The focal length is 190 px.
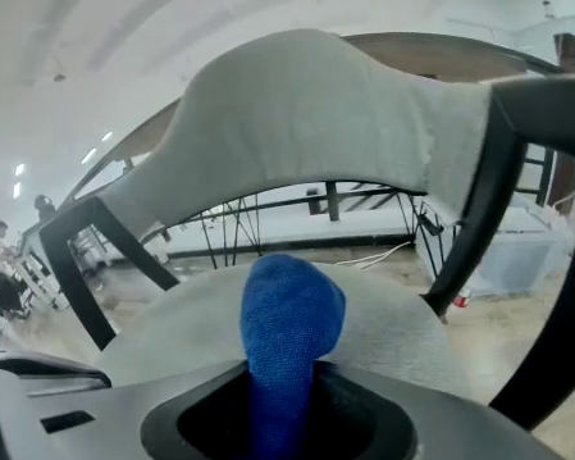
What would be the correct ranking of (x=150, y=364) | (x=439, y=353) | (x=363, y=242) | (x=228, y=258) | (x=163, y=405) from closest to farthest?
(x=163, y=405) → (x=439, y=353) → (x=150, y=364) → (x=363, y=242) → (x=228, y=258)

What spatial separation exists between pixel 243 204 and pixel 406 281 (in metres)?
1.020

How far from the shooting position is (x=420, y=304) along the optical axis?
0.168 meters

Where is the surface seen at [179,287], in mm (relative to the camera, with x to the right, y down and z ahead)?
(-180, 91, 285)

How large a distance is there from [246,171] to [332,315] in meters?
0.293

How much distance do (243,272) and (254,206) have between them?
3.247 feet

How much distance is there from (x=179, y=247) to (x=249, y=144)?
53.41 inches

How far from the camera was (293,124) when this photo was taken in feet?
0.934

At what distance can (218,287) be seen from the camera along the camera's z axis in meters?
0.260

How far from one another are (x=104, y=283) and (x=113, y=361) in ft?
6.628

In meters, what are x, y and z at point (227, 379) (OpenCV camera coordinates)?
(-0.025, 0.062, 0.064)

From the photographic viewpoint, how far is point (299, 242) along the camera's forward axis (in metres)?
1.087

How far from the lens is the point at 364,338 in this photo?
143 mm

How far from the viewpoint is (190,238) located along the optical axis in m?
1.465

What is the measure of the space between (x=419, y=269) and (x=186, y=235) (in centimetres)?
165.6

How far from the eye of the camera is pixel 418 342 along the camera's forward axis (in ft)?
0.423

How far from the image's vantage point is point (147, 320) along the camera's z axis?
8.47 inches

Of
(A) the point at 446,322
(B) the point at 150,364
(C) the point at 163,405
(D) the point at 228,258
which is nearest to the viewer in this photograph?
(C) the point at 163,405

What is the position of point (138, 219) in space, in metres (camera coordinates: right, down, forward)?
(-0.248, -0.026, 0.280)

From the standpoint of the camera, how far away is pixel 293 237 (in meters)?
1.100

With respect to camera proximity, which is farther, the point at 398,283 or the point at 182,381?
the point at 398,283

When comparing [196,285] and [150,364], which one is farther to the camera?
[196,285]

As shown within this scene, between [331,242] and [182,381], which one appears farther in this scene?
[331,242]
